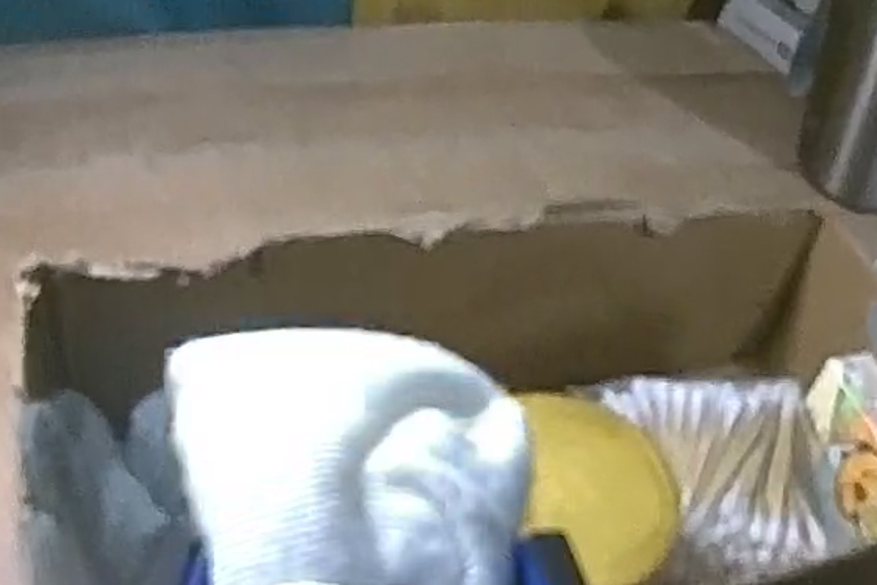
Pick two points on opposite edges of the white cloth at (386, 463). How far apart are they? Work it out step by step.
Physical span ≈ 4.4 cm
Opposite edges: (181, 466), (527, 462)
Apparent span = √((527 - 181)² + (466 - 462)²) = 346 px
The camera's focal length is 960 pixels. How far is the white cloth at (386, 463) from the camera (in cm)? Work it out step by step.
Depth = focal length × physical span / apparent span = 960 × 4.4 / 346 = 12.2 cm
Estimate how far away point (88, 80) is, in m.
0.465
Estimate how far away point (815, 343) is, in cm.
31.1
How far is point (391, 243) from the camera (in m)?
0.263
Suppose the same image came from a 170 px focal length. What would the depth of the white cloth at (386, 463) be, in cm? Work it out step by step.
Depth = focal length × physical span / apparent span = 170 × 4.4 / 346 = 2.2 cm
